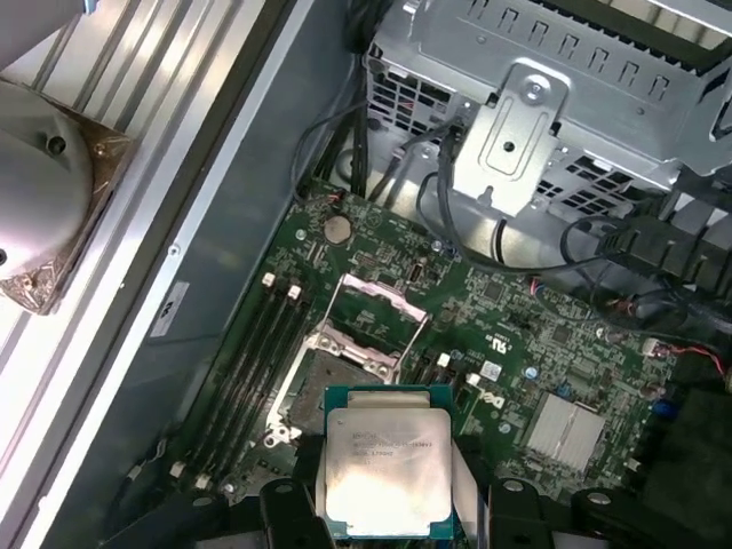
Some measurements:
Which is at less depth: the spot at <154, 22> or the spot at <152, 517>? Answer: The spot at <152, 517>.
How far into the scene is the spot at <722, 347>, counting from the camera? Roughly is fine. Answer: About 12 inches.
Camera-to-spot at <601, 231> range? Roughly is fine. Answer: About 14 inches.
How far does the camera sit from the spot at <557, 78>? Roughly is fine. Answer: About 10 inches.
